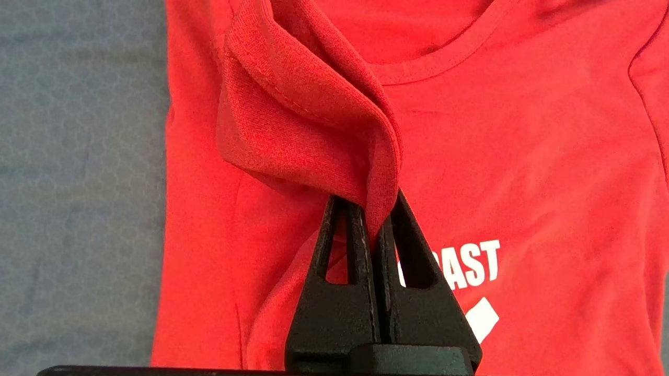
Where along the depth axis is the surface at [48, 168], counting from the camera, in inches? ~6.4in
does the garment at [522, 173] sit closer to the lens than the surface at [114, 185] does no
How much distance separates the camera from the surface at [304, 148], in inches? ~4.7in
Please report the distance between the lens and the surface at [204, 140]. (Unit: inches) ~6.7in
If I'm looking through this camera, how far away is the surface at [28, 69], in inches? ~6.3in
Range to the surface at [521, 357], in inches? ~8.1in
